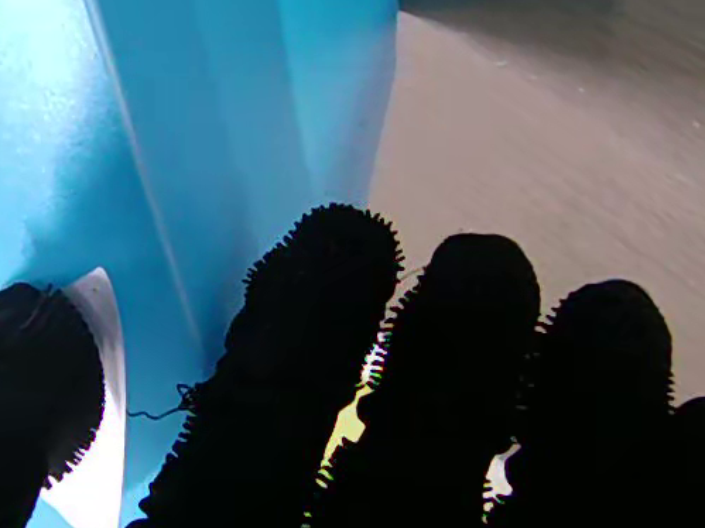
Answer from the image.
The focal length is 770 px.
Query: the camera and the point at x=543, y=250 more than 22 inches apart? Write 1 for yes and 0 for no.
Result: 0
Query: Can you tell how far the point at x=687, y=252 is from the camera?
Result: The camera is 0.289 meters from the point at x=687, y=252.
